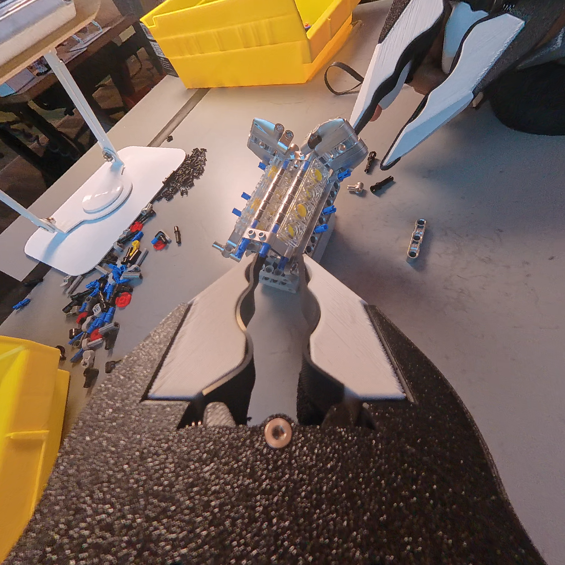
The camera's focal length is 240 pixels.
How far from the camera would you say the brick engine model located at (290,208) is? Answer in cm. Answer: approx. 15.8 cm
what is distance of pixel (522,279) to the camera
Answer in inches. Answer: approx. 6.4 in
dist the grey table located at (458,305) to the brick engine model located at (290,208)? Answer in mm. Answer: approx. 134 mm
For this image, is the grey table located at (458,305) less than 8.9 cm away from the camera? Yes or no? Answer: no
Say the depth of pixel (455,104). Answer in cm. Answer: approx. 16.1 cm
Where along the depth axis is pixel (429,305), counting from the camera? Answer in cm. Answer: approx. 16.9 cm
